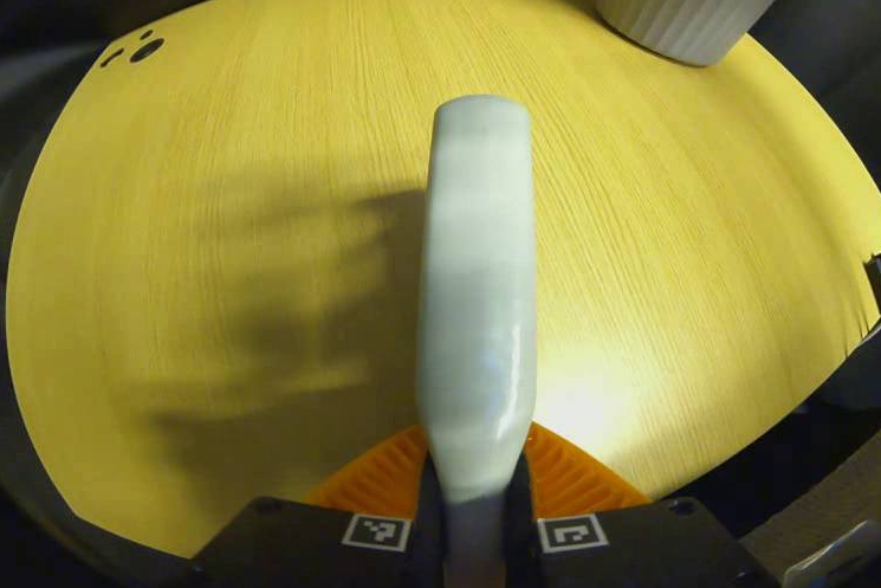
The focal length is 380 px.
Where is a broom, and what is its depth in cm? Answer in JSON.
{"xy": [477, 292], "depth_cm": 9.4}
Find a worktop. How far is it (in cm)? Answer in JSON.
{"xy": [211, 208], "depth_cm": 19.0}
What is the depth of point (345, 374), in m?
0.168
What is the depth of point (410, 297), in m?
0.187
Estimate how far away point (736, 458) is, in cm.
16.7
